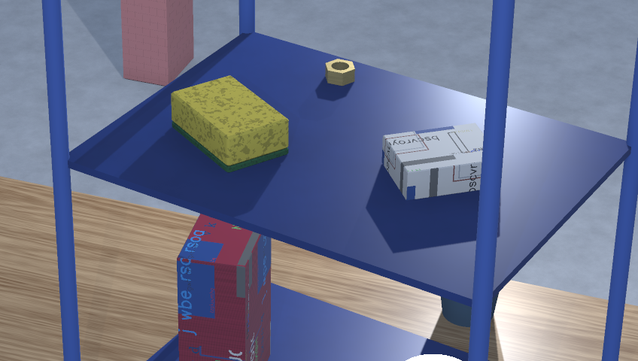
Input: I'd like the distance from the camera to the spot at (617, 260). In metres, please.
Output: The z-distance from the camera to the spot at (617, 260) is 1.81 meters.
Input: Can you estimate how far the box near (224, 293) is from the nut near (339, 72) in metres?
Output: The 3D distance between the nut near (339, 72) and the box near (224, 293) comes to 0.23 meters.
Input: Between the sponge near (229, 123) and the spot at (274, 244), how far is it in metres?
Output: The vector from the spot at (274, 244) to the sponge near (229, 123) has a length of 0.47 meters.
